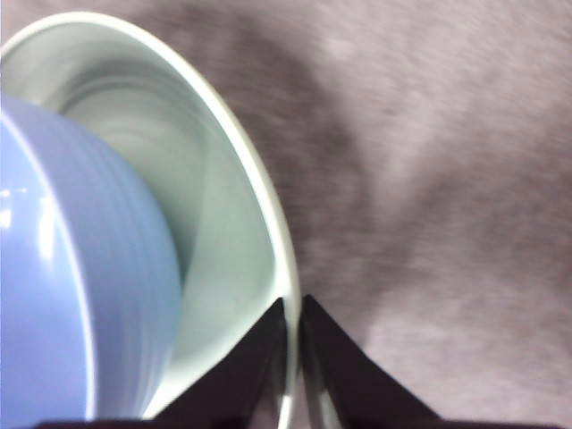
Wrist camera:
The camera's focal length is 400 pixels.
Point (x=213, y=266) is at a depth of 152 mm.
Looking through the camera, point (x=77, y=41) is about 146 mm away.
Between point (x=412, y=263) and point (x=78, y=327), the one lying at greater depth is point (x=78, y=327).
A straight line from point (x=213, y=266) to point (x=412, y=263) would be 72 mm long.
